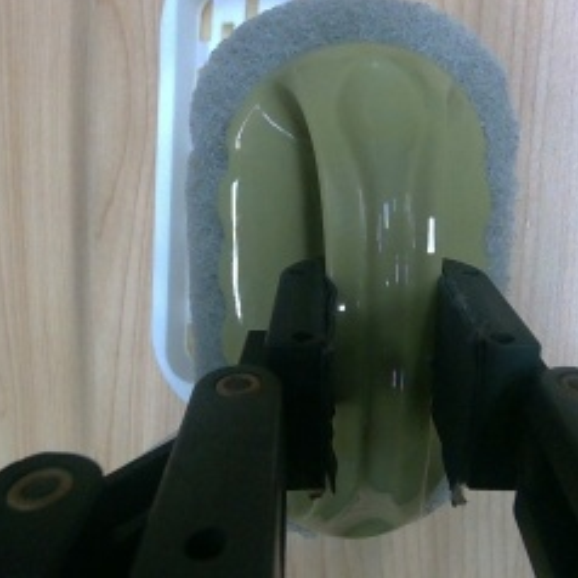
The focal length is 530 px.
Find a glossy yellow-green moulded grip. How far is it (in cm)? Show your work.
Location: (353, 188)
Edge pixels: (354, 44), (354, 535)
Apparent span = 535 − 44 = 491 px
Actual span ≈ 9.7 cm
Distance from the camera = focal length × actual span / apparent span = 530 × 9.7 / 491 = 10.5 cm
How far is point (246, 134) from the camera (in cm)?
11.1
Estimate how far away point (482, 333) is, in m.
0.08
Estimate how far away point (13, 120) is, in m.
0.23
